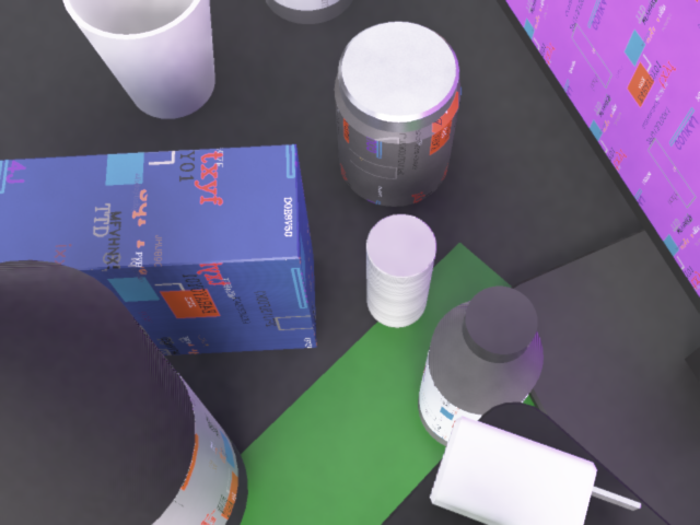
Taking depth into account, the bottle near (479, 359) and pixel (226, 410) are 189mm apart.
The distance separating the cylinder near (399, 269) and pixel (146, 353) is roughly 195mm.
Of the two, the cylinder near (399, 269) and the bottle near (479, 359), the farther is the cylinder.
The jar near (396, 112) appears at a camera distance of 445mm.
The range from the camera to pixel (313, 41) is 591mm.
